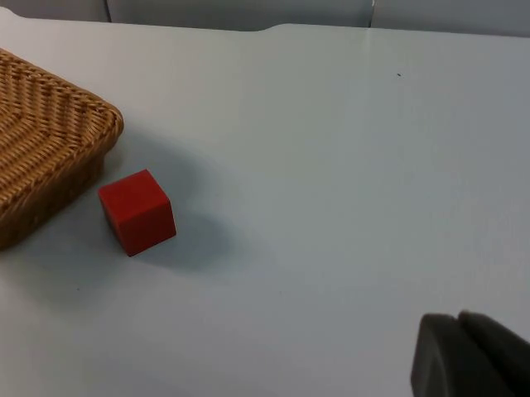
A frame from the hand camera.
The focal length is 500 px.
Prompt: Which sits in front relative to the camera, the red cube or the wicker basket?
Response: red cube

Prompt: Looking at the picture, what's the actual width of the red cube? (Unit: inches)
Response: 2.1

